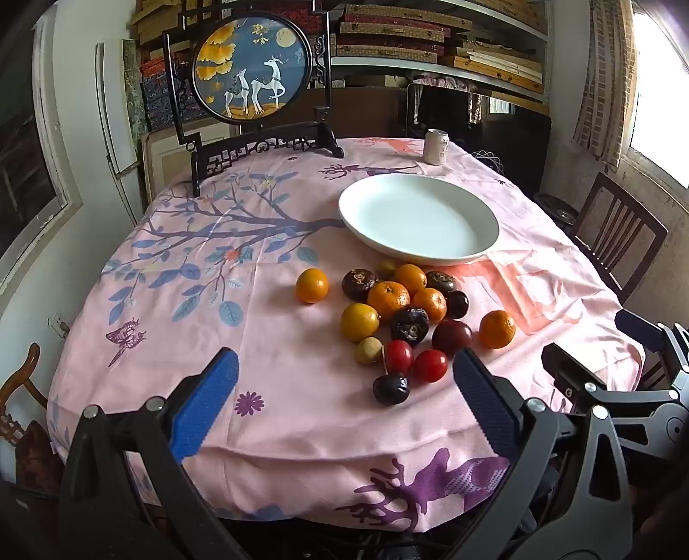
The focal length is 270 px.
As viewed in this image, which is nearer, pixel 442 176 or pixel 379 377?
pixel 379 377

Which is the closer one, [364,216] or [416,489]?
[416,489]

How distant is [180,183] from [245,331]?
0.518 meters

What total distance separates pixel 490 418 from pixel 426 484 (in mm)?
129

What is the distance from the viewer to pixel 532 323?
0.851 feet

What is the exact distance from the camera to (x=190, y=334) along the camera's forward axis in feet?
0.823

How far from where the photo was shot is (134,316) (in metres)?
0.261

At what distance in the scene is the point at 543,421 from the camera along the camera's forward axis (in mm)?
53

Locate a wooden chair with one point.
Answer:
(616,231)

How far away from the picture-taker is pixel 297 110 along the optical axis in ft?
3.723

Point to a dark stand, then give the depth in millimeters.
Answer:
(251,73), 455 millimeters

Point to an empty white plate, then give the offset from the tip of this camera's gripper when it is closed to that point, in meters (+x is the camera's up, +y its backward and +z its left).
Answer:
(417,219), offset (0.120, -0.275, -0.116)

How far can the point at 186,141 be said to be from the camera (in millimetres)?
477

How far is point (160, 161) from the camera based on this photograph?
3.679ft

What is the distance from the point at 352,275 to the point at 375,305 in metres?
0.054

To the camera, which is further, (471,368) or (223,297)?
(223,297)

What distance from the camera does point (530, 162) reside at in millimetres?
1215

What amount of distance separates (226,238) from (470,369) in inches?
15.12

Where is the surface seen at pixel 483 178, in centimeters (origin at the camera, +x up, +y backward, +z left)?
(22.7, -54.8, -33.5)

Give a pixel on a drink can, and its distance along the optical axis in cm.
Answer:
[436, 147], 58.7 cm

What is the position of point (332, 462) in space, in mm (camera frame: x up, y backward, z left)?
(-130, -149, 8)
